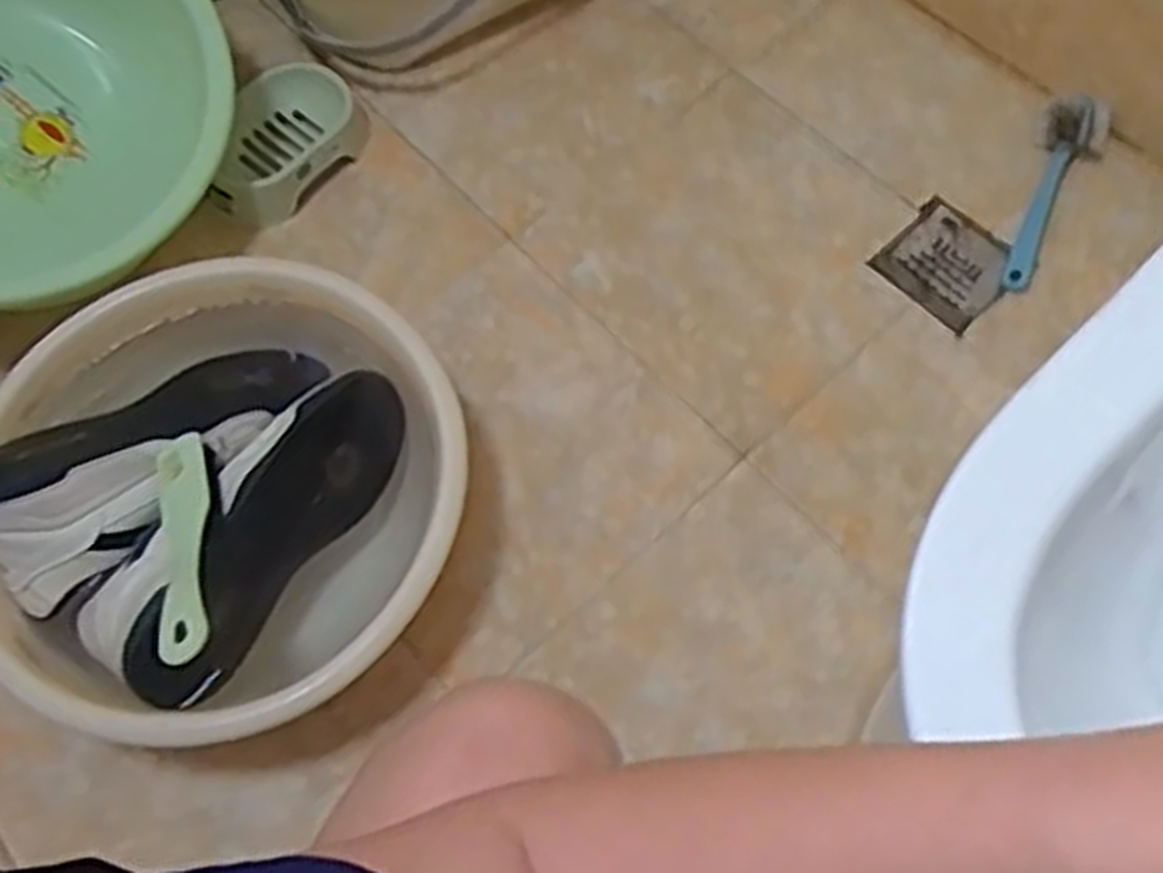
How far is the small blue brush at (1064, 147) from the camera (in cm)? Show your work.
Edge pixels: (1081, 96), (1024, 291)
Physical size parallel to the image plane ≈ 18.4 cm
Size in the image = sqrt((1081 - 1024)^2 + (291 - 96)^2) = 203 px
Focal length ≈ 1130 px
Distance = focal length * physical size / size in the image = 1130 * 18.4 / 203 = 102.4 cm
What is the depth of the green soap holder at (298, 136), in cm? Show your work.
Edge pixels: (214, 200), (346, 82)
Physical size parallel to the image plane ≈ 16.7 cm
Size in the image = sqrt((346 - 214)^2 + (200 - 82)^2) = 177 px
Distance = focal length * physical size / size in the image = 1130 * 16.7 / 177 = 106.6 cm
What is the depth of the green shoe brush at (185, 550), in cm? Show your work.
Edge pixels: (185, 435), (183, 665)
Physical size parallel to the image plane ≈ 14.5 cm
Size in the image = sqrt((185 - 183)^2 + (665 - 435)^2) = 230 px
Distance = focal length * physical size / size in the image = 1130 * 14.5 / 230 = 71.2 cm
